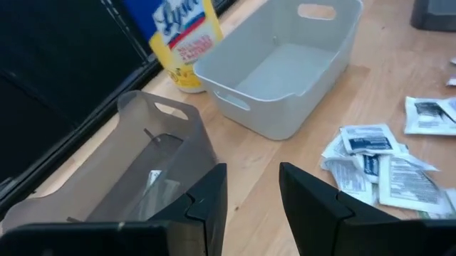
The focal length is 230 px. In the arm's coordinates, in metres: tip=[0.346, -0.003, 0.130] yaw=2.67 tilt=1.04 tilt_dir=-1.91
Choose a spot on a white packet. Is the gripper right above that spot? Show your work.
White packet: pixel (428, 121)
Spot straight below the gripper: (275, 241)
Gap right in the picture ≈ 0.171 m
Gap up in the picture ≈ 0.101 m
Picture right, in the arm's axes = (cos(yaw), sin(yaw)) = (cos(2.67), sin(2.67)) = (-0.891, 0.454)
Picture up, in the arm's axes = (-sin(yaw), cos(yaw)) = (-0.454, -0.891)
Move = gap right * picture right + gap up * picture up = 0.171 * (-0.891, 0.454) + 0.101 * (-0.454, -0.891) = (-0.198, -0.012) m
New position = tip + move = (0.346, -0.003) + (-0.198, -0.012) = (0.148, -0.015) m
Length of the move = sqrt((-0.198)^2 + (-0.012)^2) = 0.198 m
Lined up (within 0.02 m)? 0.198 >= 0.02, so no
